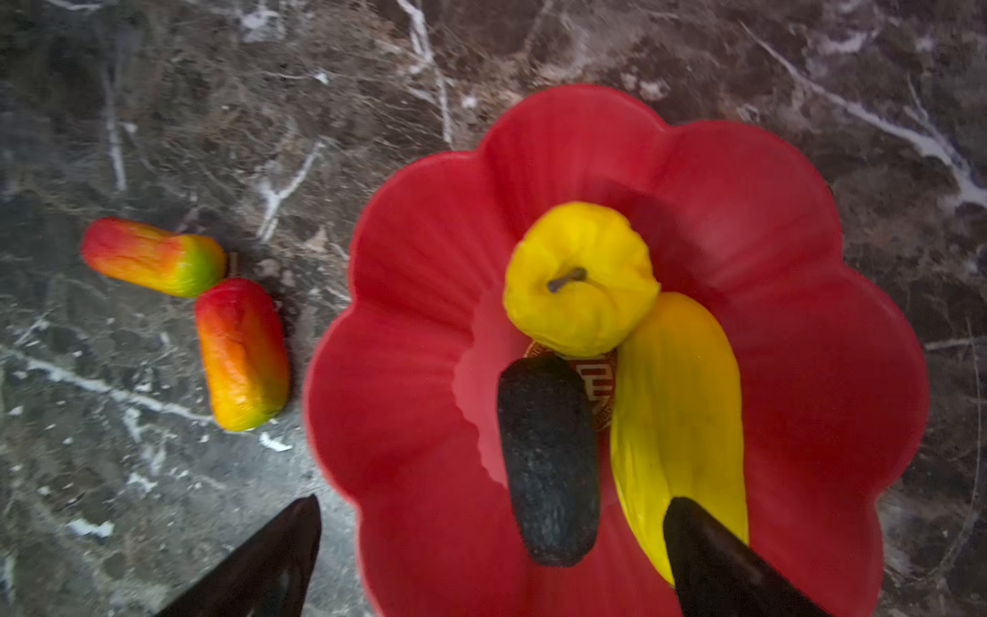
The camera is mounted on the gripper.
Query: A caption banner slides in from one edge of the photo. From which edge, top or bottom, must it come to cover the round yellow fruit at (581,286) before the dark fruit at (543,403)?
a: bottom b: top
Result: b
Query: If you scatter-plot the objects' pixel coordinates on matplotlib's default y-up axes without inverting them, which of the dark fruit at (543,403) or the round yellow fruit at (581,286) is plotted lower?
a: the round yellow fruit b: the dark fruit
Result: a
